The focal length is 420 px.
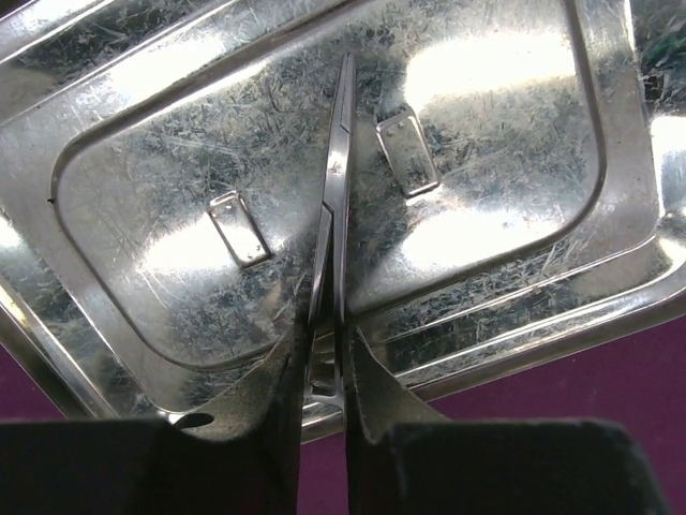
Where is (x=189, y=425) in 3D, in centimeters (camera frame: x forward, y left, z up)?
(6.8, 2.6, -2.7)

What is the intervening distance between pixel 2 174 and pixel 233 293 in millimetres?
83

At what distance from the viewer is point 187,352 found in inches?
6.19

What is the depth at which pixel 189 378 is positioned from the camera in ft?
0.530

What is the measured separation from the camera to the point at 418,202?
13.4 centimetres

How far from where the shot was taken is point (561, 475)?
31 millimetres

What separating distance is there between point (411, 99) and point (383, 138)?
0.014 meters

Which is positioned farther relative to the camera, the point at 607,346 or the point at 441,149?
the point at 607,346

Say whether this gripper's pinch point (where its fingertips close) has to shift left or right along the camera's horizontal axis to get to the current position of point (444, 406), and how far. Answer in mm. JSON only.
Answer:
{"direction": "right", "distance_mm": 45}

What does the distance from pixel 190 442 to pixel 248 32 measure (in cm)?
11.4

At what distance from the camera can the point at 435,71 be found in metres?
0.120

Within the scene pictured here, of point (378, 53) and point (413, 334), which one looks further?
point (413, 334)

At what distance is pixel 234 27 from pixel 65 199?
0.259ft

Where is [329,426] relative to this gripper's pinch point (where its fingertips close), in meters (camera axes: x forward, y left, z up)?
(0.016, 0.000, -0.041)

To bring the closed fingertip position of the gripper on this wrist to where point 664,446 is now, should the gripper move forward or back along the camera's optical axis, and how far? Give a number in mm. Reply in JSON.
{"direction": "forward", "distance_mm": 21}

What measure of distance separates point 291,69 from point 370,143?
3.1cm

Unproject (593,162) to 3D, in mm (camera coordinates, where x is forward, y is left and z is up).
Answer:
(128, -75, 30)

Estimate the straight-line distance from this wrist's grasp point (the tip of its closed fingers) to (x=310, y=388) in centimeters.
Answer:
2.2

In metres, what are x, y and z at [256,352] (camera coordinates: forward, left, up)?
(0.156, 0.035, -0.034)

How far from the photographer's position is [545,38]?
0.116 metres

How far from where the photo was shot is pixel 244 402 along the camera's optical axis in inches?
3.19

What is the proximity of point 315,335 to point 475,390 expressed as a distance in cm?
6.7

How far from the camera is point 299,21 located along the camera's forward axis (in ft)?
0.382

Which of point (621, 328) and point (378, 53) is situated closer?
point (378, 53)

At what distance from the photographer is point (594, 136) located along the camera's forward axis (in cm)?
12.5
